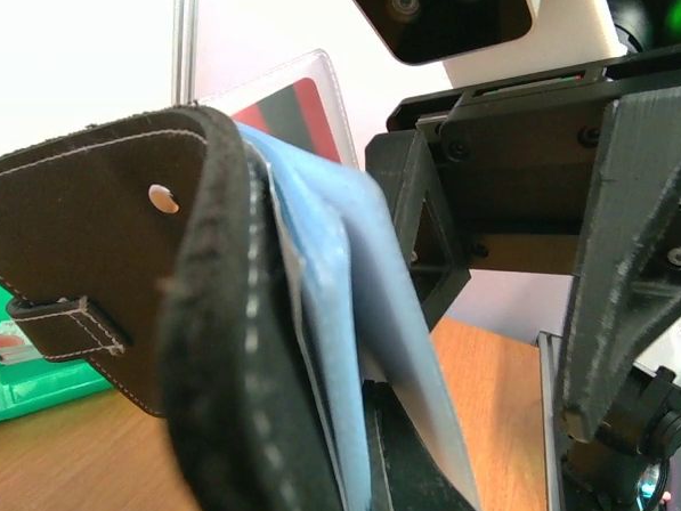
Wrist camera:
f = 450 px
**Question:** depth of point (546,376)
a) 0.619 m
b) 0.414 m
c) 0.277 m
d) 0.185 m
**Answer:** a

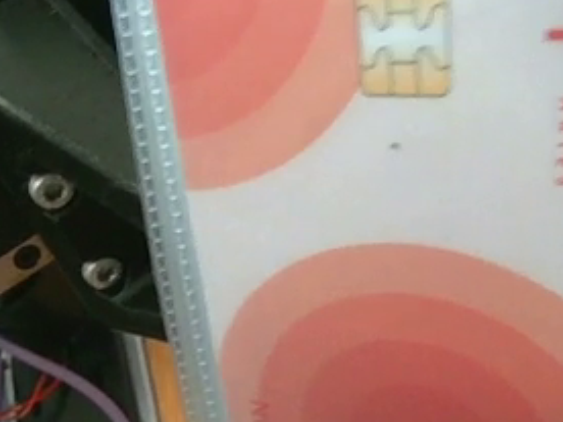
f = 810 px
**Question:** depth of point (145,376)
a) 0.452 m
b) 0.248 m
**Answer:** a

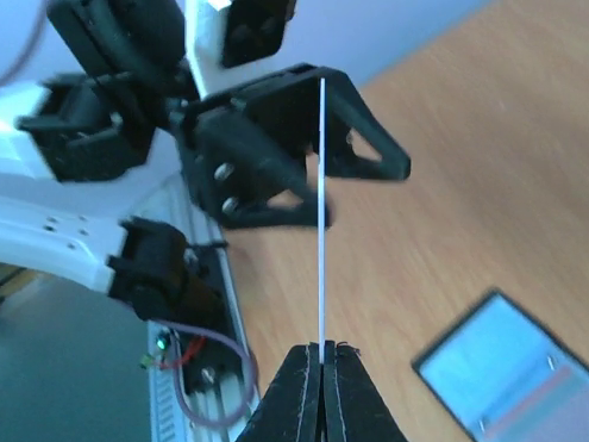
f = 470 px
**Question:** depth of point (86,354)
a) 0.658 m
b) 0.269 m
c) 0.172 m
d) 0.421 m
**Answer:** a

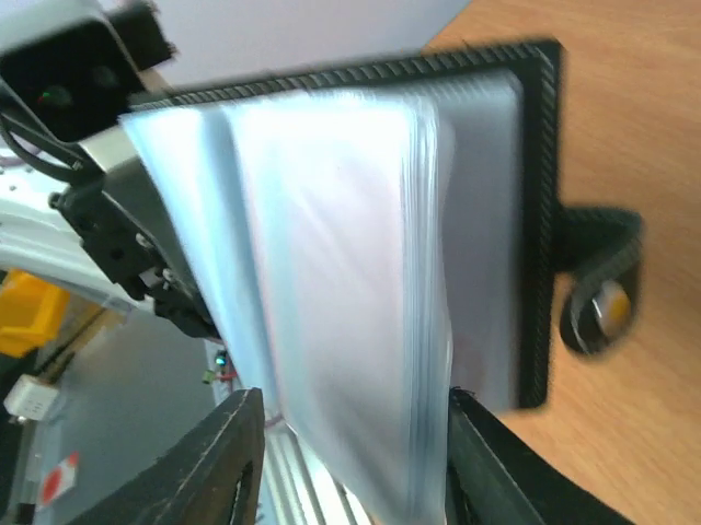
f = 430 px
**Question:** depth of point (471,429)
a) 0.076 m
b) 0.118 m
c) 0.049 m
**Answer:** a

